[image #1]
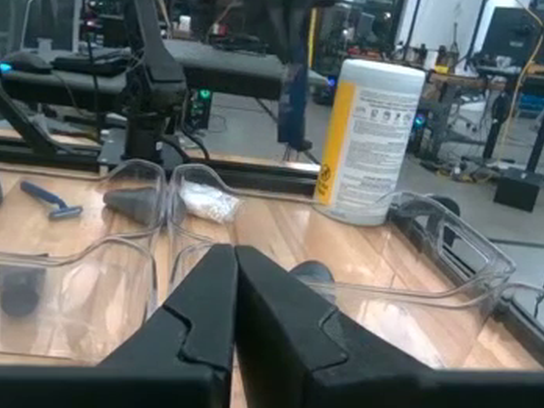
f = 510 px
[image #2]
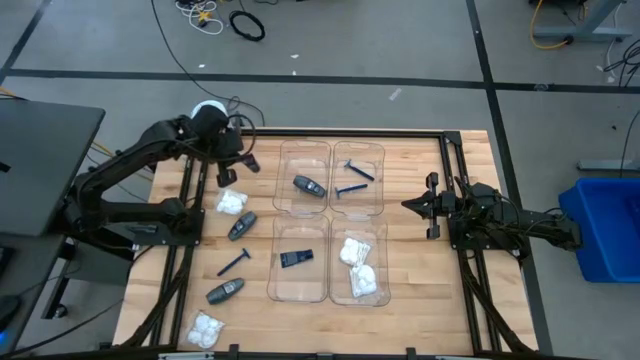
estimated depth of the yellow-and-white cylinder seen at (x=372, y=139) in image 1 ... 68 cm.
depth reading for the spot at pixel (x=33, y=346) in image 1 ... 34 cm.
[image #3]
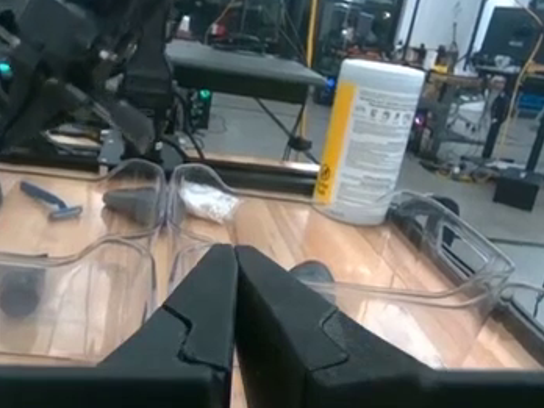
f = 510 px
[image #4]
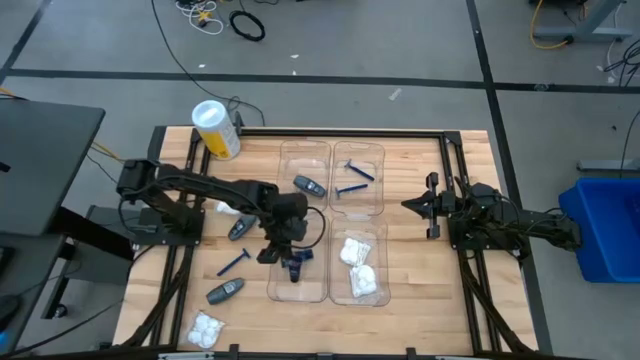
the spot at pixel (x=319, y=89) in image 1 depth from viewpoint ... 122 cm.
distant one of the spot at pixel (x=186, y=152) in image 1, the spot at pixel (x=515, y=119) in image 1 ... The spot at pixel (x=515, y=119) in image 1.
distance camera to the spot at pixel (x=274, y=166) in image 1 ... 86 cm.
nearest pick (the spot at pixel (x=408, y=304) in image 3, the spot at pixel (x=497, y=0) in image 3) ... The spot at pixel (x=408, y=304) in image 3.
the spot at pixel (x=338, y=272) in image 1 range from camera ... 57 cm.
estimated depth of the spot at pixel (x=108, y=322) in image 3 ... 34 cm.
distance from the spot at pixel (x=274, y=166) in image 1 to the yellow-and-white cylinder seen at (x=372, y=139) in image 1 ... 22 cm.
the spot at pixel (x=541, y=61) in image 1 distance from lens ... 528 cm.
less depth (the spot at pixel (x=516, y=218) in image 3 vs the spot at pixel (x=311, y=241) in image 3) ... The spot at pixel (x=311, y=241) in image 3.
